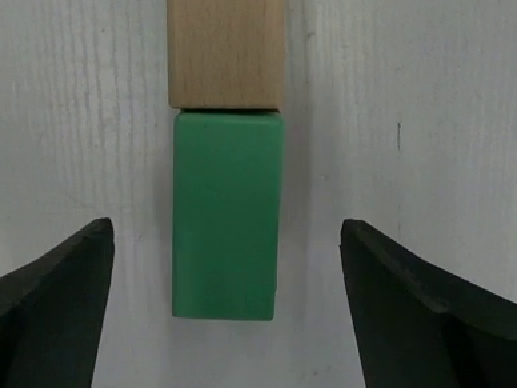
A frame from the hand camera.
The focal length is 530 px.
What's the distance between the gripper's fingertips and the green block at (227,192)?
Close to 1.2 cm.

